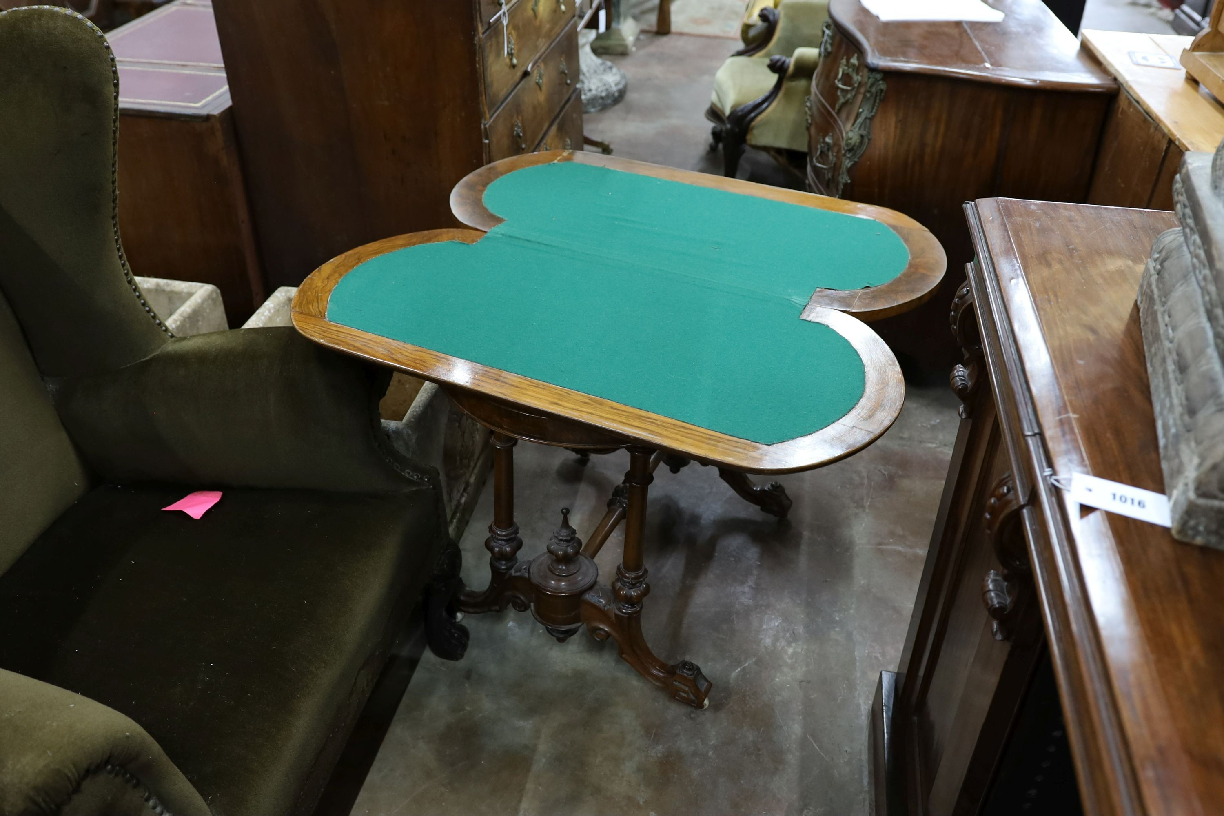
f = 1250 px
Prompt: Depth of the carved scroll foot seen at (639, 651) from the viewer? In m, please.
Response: 1.97

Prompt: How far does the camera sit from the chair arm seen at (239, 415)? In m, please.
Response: 1.69

